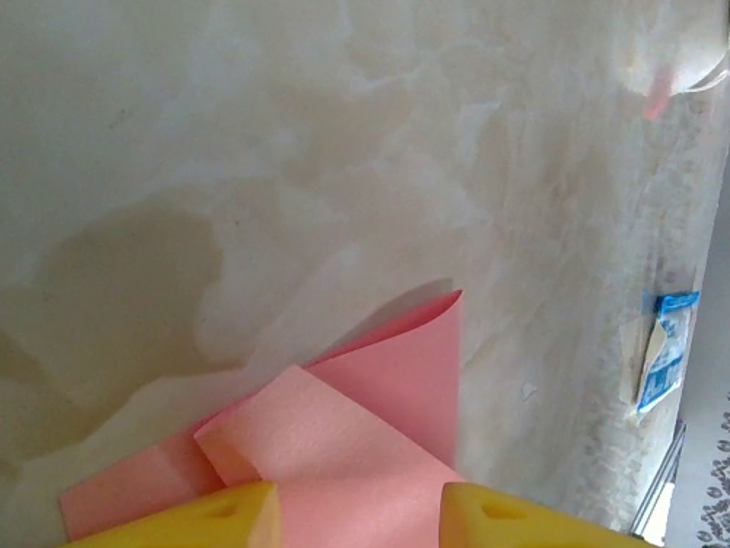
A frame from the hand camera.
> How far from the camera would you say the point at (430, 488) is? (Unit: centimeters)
13.7 centimeters
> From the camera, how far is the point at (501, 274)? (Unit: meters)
0.164 meters
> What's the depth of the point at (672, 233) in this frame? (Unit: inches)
14.6 inches
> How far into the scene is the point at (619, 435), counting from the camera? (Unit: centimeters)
35.2 centimeters
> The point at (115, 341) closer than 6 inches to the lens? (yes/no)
Yes
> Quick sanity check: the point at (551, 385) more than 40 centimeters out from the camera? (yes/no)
No
